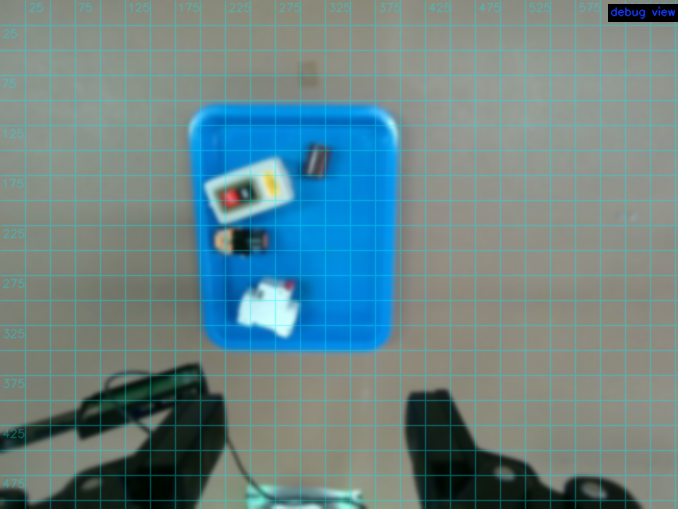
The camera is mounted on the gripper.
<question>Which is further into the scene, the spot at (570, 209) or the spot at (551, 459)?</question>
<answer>the spot at (551, 459)</answer>
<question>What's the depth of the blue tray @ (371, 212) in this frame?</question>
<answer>56.8 cm</answer>
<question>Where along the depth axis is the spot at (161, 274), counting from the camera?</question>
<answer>59.3 cm</answer>
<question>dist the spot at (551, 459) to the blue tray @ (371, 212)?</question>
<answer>51.2 cm</answer>
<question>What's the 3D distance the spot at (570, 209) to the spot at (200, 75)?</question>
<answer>52.8 cm</answer>
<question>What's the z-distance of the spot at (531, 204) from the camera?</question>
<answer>56.6 cm</answer>
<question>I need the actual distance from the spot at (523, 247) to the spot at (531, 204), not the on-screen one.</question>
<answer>6.2 cm</answer>
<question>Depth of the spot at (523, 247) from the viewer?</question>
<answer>58.2 cm</answer>
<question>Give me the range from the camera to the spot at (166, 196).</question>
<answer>56.4 cm</answer>
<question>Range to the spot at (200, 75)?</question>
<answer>52.5 cm</answer>
